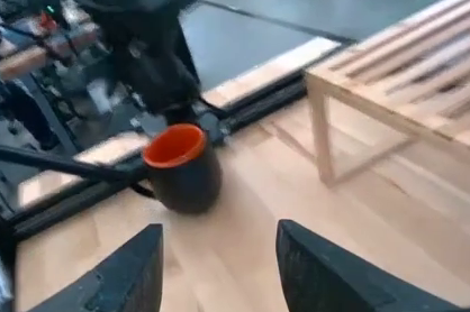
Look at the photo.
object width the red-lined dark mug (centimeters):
9.6
